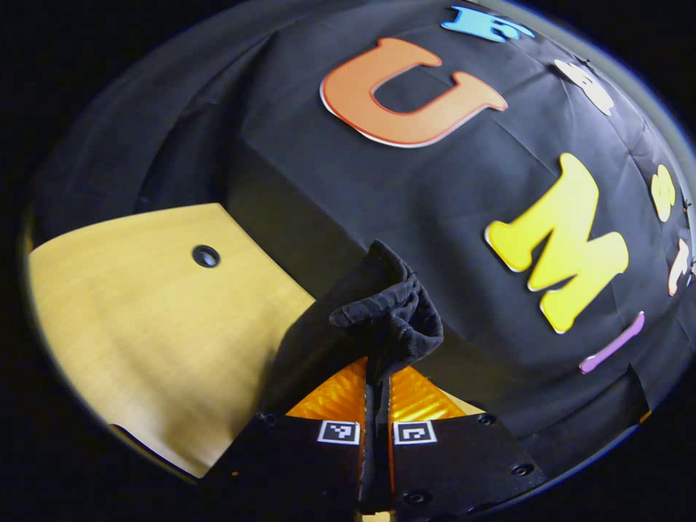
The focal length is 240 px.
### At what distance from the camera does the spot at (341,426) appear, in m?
0.063

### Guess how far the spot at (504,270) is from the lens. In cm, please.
37.4

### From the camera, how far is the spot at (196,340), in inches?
10.7

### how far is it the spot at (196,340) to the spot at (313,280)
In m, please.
0.298

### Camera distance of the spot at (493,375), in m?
0.453

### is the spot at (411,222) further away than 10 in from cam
yes

